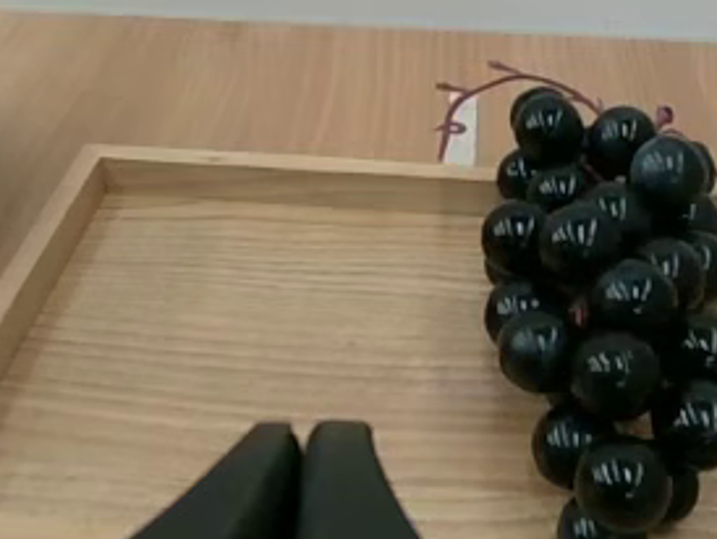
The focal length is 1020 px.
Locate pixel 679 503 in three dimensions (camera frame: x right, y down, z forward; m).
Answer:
(0.075, 0.054, 0.236)

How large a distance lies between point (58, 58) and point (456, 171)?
213 millimetres

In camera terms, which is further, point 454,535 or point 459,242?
point 459,242

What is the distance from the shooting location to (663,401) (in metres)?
0.232

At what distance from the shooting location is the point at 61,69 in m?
0.451

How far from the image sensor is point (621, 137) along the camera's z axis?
0.978ft

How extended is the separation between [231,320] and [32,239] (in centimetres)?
6.7

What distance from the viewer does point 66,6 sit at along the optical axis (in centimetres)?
49.2

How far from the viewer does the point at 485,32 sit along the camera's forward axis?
1.540ft

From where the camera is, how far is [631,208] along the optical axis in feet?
0.874

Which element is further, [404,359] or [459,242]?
[459,242]

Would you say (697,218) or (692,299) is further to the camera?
(697,218)

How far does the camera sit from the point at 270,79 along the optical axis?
1.443ft

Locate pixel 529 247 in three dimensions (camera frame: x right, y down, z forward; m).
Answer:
(0.045, -0.006, 0.266)

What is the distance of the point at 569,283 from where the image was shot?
0.833 ft

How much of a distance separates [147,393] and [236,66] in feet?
0.664

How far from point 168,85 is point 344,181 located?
0.425ft
